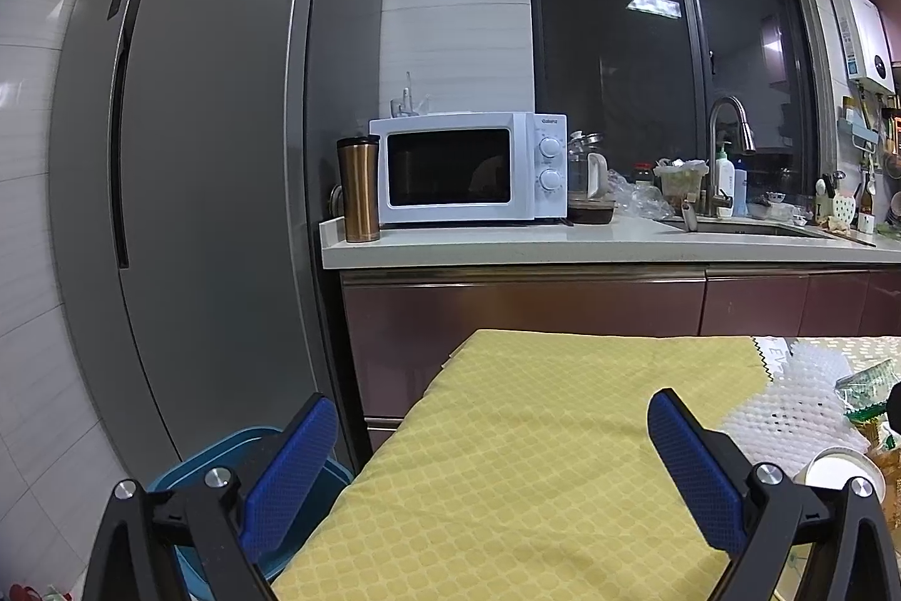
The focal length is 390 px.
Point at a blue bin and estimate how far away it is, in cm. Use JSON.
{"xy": [228, 453], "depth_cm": 31.9}
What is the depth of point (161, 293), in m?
0.554
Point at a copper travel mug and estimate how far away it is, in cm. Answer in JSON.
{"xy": [356, 153], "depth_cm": 65.3}
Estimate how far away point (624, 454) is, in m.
0.260
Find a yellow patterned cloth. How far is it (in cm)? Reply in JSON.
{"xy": [519, 543], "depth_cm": 18.6}
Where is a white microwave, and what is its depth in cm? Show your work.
Location: (447, 168)
Endpoints: (468, 112), (471, 221)
Apparent size = √((471 - 468)² + (221 - 112)²) = 109 px
True size ≈ 24.2 cm
Distance = focal length · true size / apparent size = 390 · 24.2 / 109 = 86.6 cm
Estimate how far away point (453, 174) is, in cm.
83.4
